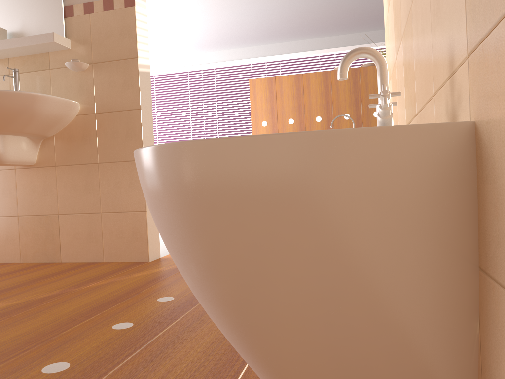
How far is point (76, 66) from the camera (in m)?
2.305
